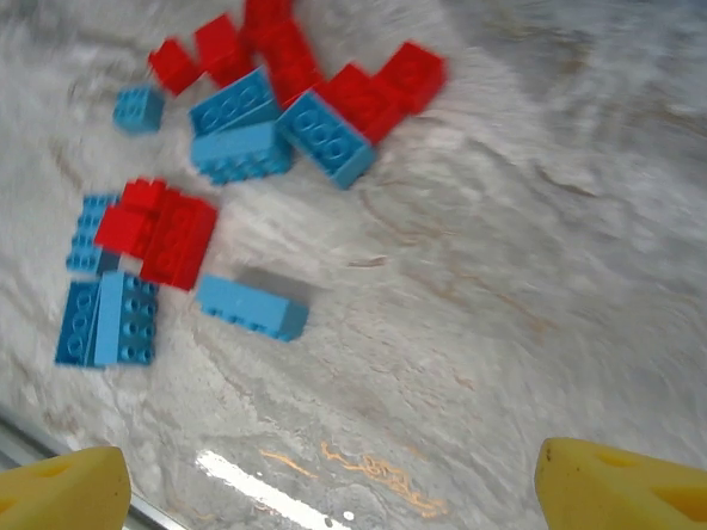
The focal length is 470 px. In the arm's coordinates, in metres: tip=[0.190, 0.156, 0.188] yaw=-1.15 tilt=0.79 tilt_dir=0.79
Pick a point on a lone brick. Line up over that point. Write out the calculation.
Lone brick: pixel (251, 306)
Spot straight below the gripper: (444, 435)
Error right in the picture ≈ -0.102 m
Error up in the picture ≈ 0.075 m
Picture right, in the arm's axes = (cos(yaw), sin(yaw)) = (cos(-1.15), sin(-1.15)) = (0.408, -0.913)
Picture up, in the arm's axes = (-sin(yaw), cos(yaw)) = (0.913, 0.408)
Move = error right × picture right + error up × picture up = -0.102 × (0.408, -0.913) + 0.075 × (0.913, 0.408) = (0.027, 0.124) m
New position = tip + move = (0.190, 0.156) + (0.027, 0.124) = (0.217, 0.280) m
Length of the move = √(0.027² + 0.124²) = 0.127 m
Lined up before moving (within 0.02 m)? 0.127 ≥ 0.02, so no
